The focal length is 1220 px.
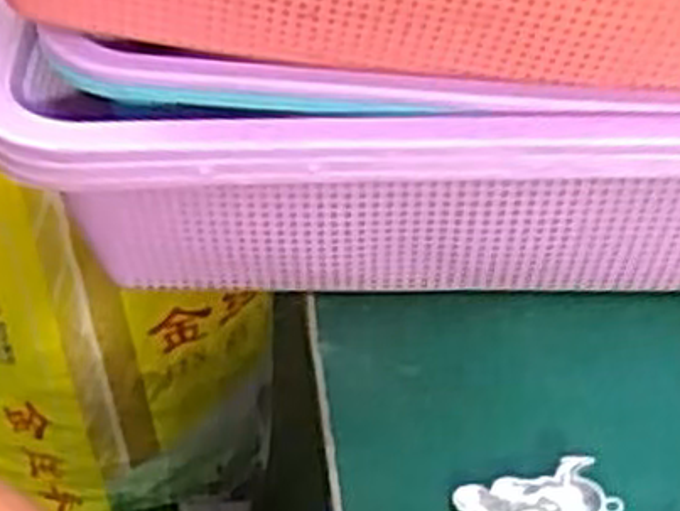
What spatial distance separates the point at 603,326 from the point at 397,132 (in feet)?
0.376

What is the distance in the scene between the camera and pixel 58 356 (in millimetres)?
893

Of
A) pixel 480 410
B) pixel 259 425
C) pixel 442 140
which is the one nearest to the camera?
pixel 442 140

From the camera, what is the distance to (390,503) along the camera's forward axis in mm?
358

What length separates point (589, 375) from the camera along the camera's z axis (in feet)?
1.311

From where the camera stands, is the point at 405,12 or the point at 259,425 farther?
the point at 259,425

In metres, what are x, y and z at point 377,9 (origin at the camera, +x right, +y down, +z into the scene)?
(0.010, -0.068, 0.350)

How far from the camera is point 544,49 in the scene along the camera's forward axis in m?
0.355

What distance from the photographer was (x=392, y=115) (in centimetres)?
35.5

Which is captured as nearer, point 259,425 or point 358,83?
point 358,83

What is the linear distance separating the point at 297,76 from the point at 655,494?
16.3cm

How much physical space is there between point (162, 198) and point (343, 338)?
86 millimetres

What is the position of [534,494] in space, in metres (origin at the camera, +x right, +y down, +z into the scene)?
(0.057, 0.070, 0.354)

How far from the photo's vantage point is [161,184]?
35.3 centimetres

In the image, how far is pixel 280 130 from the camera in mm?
350

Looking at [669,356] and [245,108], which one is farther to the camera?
[669,356]

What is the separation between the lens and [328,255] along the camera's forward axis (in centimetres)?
39.8

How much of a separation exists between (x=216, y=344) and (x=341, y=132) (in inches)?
24.38

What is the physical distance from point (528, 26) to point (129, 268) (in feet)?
0.491

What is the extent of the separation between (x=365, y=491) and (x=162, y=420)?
0.620 meters

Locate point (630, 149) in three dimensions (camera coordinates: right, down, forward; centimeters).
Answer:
(8.0, -2.9, 34.5)

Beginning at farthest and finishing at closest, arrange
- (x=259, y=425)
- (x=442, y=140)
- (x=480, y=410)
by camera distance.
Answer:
(x=259, y=425) > (x=480, y=410) > (x=442, y=140)

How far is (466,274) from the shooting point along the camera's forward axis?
413 mm
